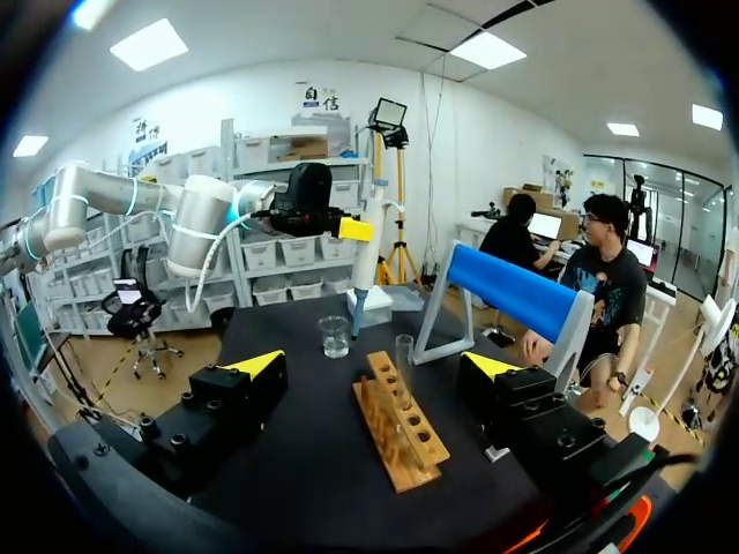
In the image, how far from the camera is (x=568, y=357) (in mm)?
209

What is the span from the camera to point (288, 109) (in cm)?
192.6

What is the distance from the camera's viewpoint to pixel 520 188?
311.2 cm

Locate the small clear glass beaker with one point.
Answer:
[335,335]

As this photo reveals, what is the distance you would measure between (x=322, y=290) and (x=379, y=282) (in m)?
0.545

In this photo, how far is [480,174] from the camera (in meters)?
2.837

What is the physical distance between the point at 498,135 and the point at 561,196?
2.051 meters

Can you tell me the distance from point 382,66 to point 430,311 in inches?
111.38

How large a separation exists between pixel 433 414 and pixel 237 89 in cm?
286.2

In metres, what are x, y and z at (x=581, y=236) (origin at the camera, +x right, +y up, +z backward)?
(3.178, 0.511, -2.709)

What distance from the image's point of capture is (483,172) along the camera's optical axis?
2.842 meters

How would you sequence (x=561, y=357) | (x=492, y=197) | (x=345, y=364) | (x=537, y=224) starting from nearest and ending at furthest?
(x=561, y=357) → (x=345, y=364) → (x=537, y=224) → (x=492, y=197)

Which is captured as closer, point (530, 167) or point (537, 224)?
point (537, 224)

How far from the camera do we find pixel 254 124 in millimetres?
1863

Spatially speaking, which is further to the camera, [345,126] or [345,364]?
[345,126]

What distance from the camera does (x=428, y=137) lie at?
97.39 inches

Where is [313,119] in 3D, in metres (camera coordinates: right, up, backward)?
(-0.604, 1.492, -2.045)

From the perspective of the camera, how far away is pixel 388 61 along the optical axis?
1.951m
